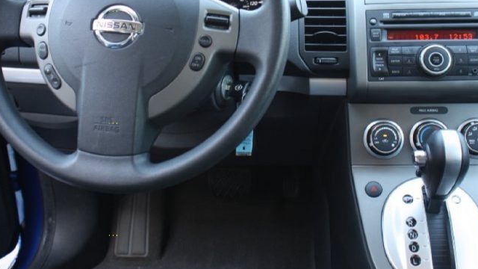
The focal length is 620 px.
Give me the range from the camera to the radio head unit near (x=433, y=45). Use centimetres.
88 centimetres
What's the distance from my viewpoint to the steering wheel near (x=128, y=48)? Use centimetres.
71 centimetres
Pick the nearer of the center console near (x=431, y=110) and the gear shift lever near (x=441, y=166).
the gear shift lever
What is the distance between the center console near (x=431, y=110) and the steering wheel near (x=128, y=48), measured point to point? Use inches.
18 inches
